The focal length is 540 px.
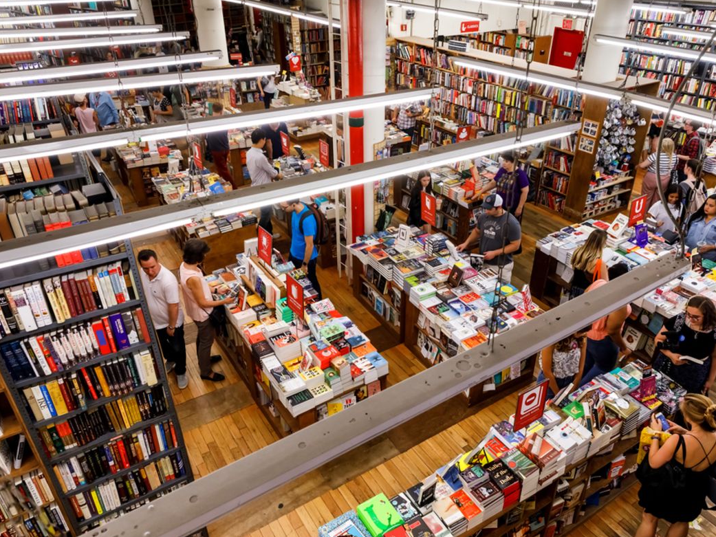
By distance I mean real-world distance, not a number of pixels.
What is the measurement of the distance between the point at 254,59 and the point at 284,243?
11.2 m

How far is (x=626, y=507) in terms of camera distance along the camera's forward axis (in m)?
4.72

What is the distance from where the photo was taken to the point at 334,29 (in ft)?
49.5

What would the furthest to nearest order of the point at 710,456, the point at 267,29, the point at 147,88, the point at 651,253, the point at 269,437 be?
the point at 267,29 > the point at 147,88 > the point at 651,253 > the point at 269,437 > the point at 710,456

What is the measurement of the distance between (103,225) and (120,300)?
1.18m

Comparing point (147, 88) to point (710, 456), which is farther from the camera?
point (147, 88)

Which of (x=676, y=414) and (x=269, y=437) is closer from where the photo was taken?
(x=676, y=414)

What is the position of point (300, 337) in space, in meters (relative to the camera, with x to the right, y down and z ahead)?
(-0.57, 0.69, 5.43)

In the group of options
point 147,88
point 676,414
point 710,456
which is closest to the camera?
point 710,456

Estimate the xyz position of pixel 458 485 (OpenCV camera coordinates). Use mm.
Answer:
(709, 1526, 3782)

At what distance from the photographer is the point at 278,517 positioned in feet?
15.5

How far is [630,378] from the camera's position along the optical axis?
457 centimetres

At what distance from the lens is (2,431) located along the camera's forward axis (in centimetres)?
383

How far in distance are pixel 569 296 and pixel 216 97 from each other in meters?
9.53

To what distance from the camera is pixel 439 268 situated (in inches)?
256

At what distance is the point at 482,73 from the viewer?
36.3 ft

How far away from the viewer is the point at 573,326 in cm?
268

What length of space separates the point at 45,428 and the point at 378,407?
115 inches

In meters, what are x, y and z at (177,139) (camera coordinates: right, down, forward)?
(-4.10, -2.95, 12.52)

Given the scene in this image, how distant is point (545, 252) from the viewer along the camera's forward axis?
23.2ft

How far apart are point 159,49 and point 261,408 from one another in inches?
535

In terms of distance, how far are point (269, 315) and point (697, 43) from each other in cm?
1211

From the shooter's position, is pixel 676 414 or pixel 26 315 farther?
pixel 676 414
